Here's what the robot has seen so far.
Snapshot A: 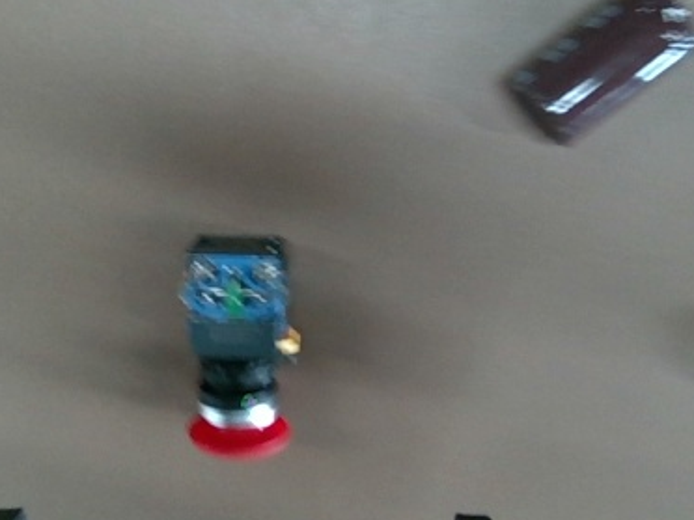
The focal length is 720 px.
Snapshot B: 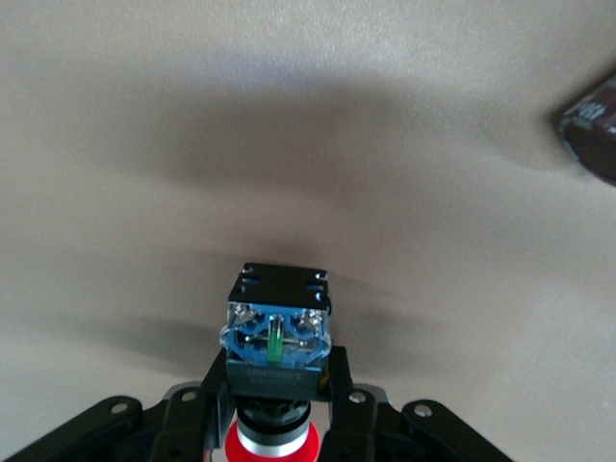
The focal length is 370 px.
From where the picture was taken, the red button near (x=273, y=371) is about 12.7 cm away.
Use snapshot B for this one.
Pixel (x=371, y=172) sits 12.9 cm from the camera.
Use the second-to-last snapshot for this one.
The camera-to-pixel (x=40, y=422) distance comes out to 29.0 cm.
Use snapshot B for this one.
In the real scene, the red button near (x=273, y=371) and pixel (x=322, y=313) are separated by 2.7 cm, point to point.
